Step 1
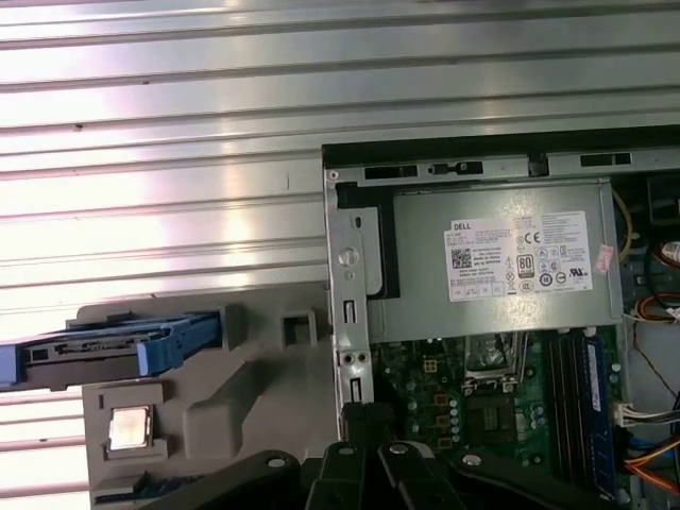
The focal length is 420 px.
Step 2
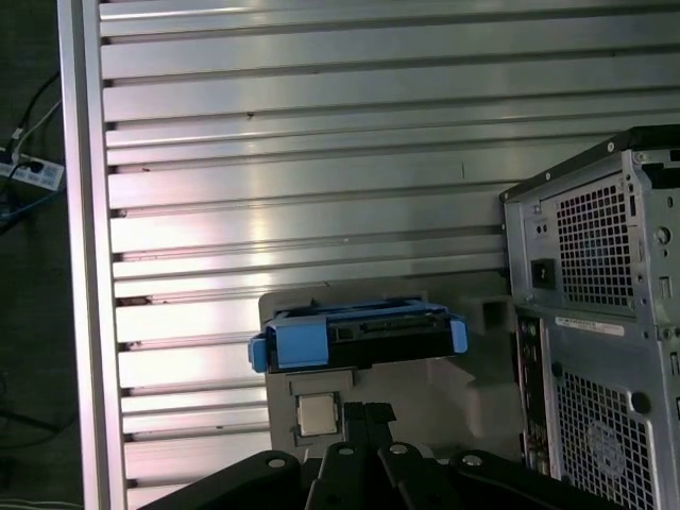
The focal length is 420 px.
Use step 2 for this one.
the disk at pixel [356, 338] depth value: 22.3 centimeters
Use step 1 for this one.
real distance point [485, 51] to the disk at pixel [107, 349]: 39.4 centimeters
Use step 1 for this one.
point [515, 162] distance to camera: 21.4 centimeters
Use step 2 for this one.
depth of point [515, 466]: 10.5 centimeters
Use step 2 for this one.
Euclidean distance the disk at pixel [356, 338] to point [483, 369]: 20.0 centimeters
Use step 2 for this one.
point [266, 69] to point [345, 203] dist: 14.5 centimeters
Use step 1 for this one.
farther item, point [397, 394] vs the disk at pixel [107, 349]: Point [397, 394]
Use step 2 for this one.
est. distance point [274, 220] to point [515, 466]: 30.6 centimeters
